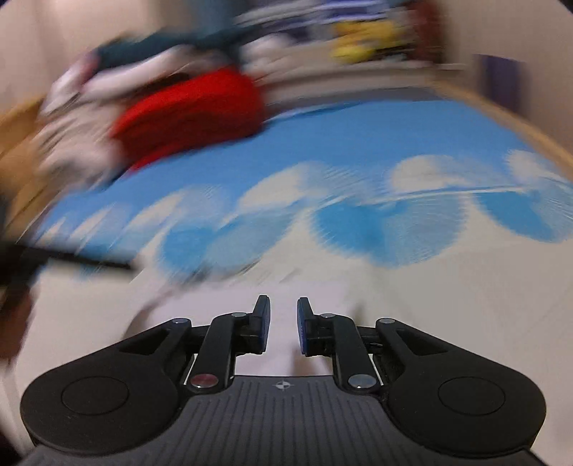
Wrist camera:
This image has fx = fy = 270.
For pixel (371, 119) versus the blue fan-print cover at (358, 143), closer to the camera is the blue fan-print cover at (358, 143).
Pixel (354, 192) lies at roughly 18.1 in from the camera.
Between pixel (120, 364) and pixel (410, 92), the object deeper in the scene is pixel (410, 92).
In camera coordinates, pixel (496, 332) has a depth of 8.1 in.
The distance between the camera and pixel (307, 240) comes out to 15.4 in.
From the viewpoint of this photo, pixel (391, 114) is 29.8 in away.
A straight line from the blue fan-print cover at (358, 143) to pixel (410, 92) would be 25.5 in long.
A straight line from pixel (371, 119) to pixel (120, 364) would be 34.1 in long.
